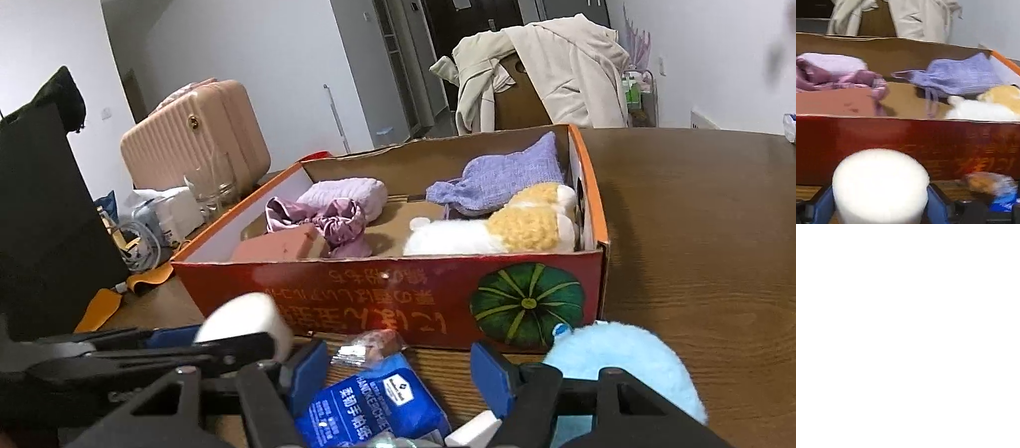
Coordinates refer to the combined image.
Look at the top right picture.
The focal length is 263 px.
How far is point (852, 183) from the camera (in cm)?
14.1
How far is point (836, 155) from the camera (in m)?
0.190
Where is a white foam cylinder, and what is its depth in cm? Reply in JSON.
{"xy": [880, 196], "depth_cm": 13.5}
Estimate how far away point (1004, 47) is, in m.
1.231
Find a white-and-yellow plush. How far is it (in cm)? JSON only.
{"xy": [998, 103], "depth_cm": 26.5}
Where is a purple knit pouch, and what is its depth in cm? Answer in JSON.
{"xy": [956, 74], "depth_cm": 34.6}
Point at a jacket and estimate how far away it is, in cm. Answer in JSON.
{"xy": [900, 0], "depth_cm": 101.6}
